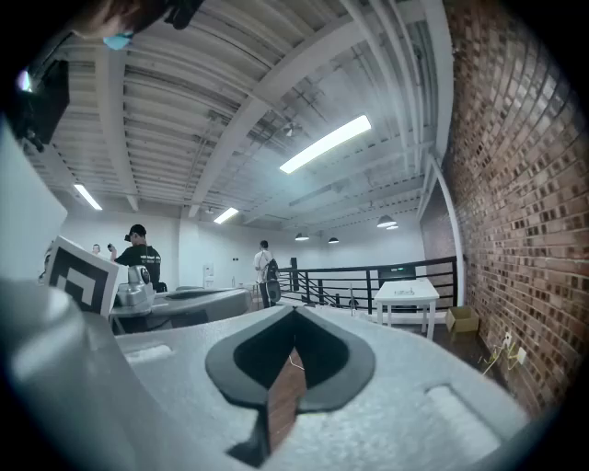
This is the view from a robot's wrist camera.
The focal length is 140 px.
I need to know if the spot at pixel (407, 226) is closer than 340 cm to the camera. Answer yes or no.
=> no
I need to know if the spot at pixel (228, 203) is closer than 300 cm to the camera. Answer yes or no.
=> no
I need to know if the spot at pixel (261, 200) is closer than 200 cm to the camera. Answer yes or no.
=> no
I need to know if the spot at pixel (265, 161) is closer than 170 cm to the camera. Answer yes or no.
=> no
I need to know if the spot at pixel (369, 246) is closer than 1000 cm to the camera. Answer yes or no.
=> yes
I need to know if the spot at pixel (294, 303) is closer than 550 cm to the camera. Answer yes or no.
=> yes
